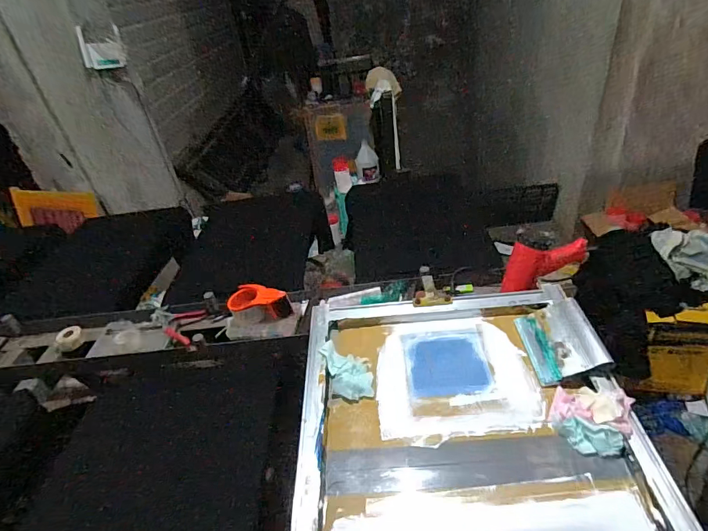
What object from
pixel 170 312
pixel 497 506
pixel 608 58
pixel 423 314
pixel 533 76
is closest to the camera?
pixel 497 506

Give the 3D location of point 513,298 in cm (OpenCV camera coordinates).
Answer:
(33.8, 7.1, 87.2)

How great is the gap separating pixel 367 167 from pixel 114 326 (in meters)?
1.84

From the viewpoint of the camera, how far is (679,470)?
1.48 metres

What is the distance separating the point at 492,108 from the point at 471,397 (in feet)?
7.87

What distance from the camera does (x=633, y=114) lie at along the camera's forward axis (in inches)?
85.41

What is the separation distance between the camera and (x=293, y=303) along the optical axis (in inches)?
39.41

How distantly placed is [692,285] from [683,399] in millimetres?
435

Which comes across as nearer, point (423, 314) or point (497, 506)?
point (497, 506)

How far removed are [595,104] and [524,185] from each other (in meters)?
0.57

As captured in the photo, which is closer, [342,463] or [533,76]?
[342,463]

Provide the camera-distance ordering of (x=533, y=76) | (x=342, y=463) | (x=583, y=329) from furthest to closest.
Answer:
(x=533, y=76)
(x=583, y=329)
(x=342, y=463)

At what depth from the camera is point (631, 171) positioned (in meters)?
2.28

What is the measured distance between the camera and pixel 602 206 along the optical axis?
241.7cm

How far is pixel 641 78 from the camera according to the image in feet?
6.86

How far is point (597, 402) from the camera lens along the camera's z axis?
65.1cm

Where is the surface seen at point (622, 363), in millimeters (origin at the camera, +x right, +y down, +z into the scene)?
(1059, 388, 1621)

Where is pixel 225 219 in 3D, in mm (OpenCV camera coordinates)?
(-393, -140, 1248)

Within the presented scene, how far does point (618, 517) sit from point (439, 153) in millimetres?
2461

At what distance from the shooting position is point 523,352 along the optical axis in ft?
2.56

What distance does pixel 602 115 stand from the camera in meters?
2.26

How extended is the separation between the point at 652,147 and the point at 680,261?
1064 millimetres

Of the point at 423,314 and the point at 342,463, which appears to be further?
the point at 423,314
